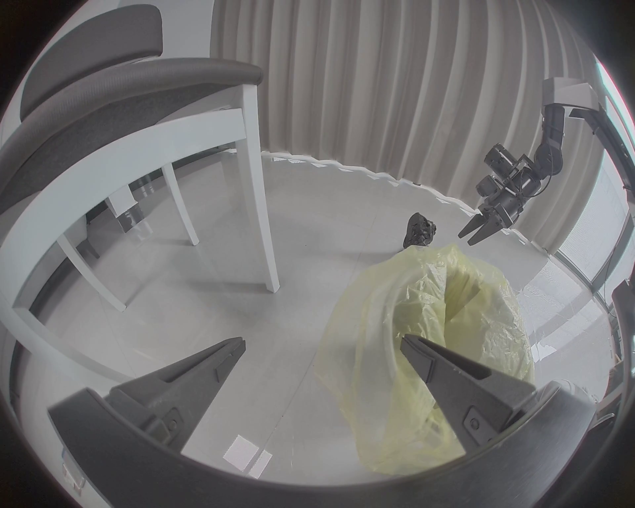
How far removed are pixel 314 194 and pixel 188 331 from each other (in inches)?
30.74

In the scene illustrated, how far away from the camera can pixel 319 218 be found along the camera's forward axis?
70.5cm

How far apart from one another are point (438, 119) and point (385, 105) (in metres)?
0.35

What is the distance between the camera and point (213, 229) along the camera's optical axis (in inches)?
24.16

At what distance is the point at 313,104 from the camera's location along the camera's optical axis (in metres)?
1.04

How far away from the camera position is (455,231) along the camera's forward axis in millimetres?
739

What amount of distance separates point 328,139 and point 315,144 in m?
0.12

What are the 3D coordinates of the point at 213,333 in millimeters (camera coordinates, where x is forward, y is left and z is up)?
(345, 244, -184)

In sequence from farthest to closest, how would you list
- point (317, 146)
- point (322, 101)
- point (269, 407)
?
point (317, 146) > point (322, 101) > point (269, 407)

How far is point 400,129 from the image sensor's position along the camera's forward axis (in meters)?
0.91

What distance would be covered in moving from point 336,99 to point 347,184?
2.192ft

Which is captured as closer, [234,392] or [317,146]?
[234,392]

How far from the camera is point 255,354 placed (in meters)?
0.33

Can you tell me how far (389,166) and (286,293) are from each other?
1.17 metres

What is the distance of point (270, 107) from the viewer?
1.10 m

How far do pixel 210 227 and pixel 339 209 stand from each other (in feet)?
1.84

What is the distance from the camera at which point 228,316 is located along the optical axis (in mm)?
380

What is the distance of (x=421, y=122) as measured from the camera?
0.82 meters

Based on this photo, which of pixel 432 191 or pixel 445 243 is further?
pixel 432 191

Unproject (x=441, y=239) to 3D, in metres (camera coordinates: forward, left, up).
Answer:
(0.673, -0.558, 0.071)

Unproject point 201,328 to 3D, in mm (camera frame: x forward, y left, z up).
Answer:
(347, 281, -178)

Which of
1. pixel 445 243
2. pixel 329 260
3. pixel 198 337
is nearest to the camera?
pixel 198 337

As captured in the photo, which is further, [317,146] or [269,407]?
[317,146]
